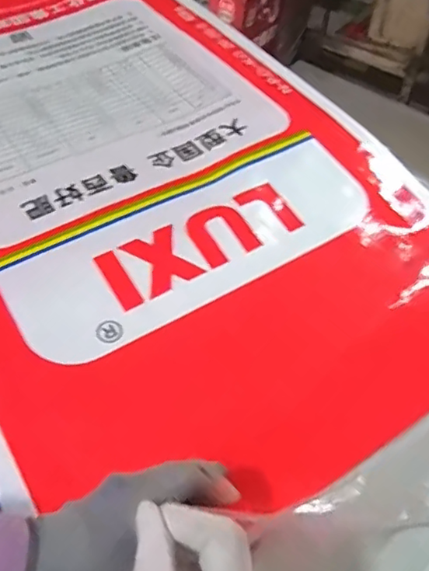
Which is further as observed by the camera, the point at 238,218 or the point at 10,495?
the point at 238,218

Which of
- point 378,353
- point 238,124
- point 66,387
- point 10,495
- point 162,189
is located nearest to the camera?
point 10,495

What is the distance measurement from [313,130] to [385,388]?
333 millimetres

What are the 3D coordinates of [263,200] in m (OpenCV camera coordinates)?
(0.054, -0.097, 0.632)

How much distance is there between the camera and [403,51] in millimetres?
1590

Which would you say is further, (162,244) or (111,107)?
(111,107)

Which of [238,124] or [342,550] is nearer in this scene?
[342,550]

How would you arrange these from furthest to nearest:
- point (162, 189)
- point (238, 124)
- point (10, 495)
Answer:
1. point (238, 124)
2. point (162, 189)
3. point (10, 495)

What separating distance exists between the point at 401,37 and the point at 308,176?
1169 mm

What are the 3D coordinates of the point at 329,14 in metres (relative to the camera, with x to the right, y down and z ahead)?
(0.428, -1.006, 2.043)

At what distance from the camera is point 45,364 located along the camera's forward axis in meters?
0.50

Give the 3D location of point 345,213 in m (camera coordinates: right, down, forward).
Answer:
(0.149, -0.083, 0.649)

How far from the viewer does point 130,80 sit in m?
0.75

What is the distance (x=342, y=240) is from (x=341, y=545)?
31.1 cm

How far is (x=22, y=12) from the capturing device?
849 millimetres

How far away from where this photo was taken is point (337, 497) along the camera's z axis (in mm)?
454

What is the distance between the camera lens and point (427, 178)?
59.51 inches

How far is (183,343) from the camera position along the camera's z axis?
53.2 centimetres

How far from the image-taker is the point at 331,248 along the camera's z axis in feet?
2.04

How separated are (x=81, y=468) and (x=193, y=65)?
1.821 ft

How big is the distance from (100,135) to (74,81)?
0.13 meters

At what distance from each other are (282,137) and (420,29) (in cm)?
109.0

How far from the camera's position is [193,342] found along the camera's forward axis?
1.755 ft
